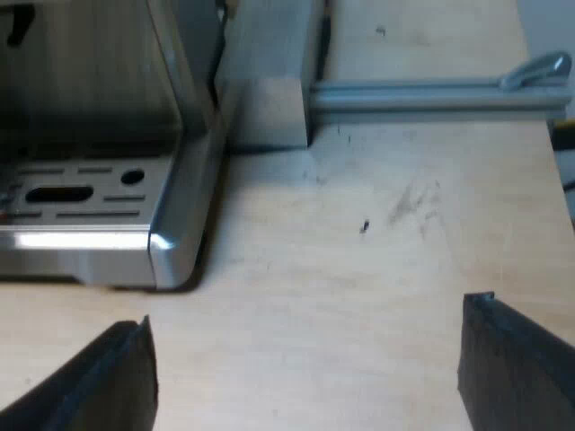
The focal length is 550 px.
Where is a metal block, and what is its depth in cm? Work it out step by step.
Location: (266, 72)
Edge pixels: (218, 68), (313, 78)
Apparent span = sqrt((313 - 218)^2 + (78 - 68)^2) = 96 px
Real span: about 9.0 cm
Distance from the camera = focal length * real span / apparent span = 550 * 9.0 / 96 = 51.6 cm
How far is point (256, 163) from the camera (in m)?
0.517
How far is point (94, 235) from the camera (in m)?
0.406
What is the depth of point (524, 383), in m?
0.086
